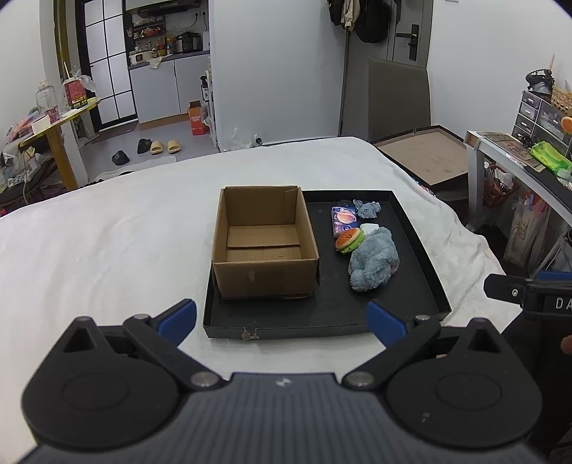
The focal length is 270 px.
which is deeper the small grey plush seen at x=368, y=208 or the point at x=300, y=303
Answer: small grey plush seen at x=368, y=208
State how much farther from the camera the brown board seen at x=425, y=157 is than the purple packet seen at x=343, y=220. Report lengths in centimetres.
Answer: 30.8
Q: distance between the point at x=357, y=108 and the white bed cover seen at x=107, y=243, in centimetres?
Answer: 169.6
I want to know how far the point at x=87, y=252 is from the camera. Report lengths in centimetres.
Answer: 50.2
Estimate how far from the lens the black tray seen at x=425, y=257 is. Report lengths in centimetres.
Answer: 46.4
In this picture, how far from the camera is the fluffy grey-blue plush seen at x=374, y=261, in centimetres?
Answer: 41.0
